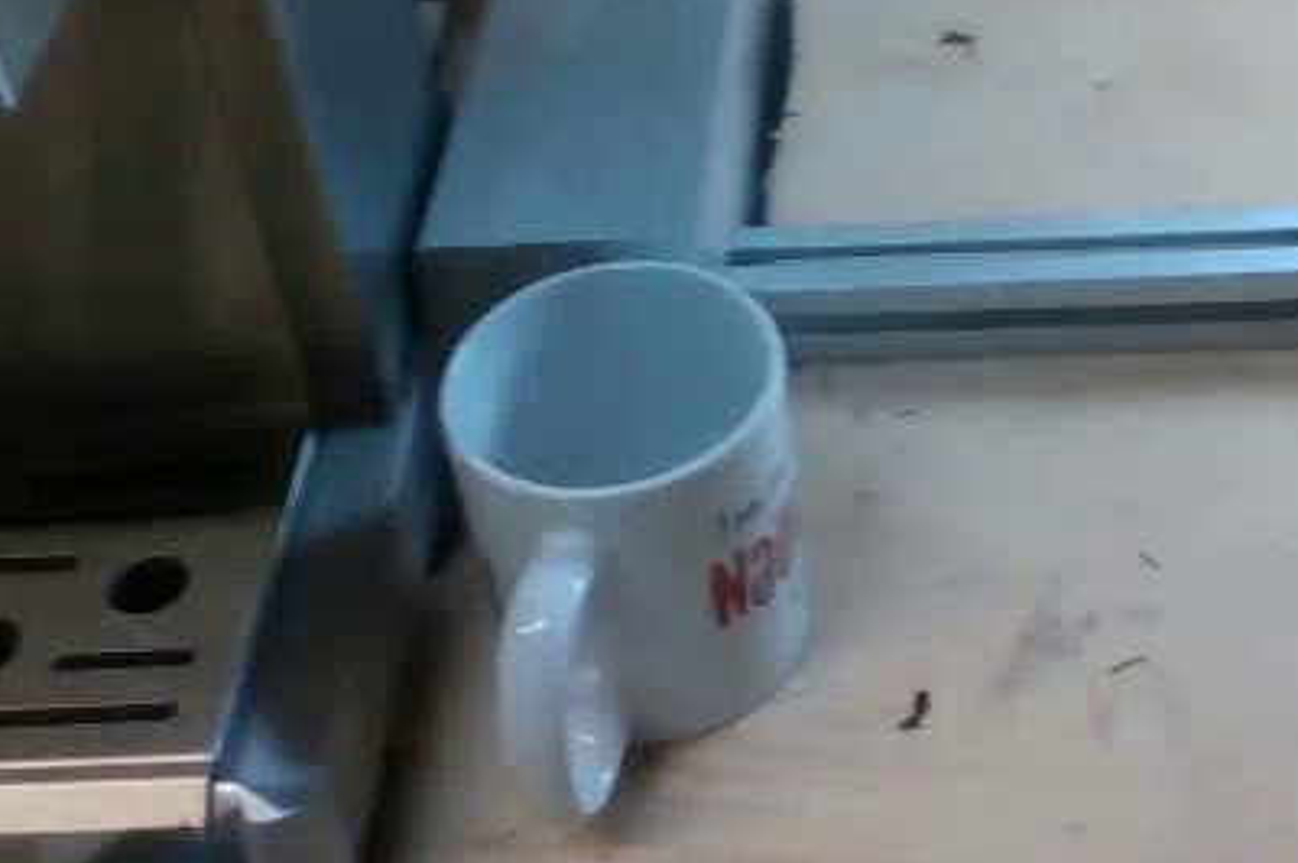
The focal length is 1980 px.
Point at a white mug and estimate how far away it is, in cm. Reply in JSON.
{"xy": [618, 397], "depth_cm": 50.6}
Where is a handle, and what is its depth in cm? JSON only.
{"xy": [563, 712], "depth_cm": 43.7}
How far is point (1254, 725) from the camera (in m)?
0.492
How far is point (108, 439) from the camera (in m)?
0.524
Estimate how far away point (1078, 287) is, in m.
0.571
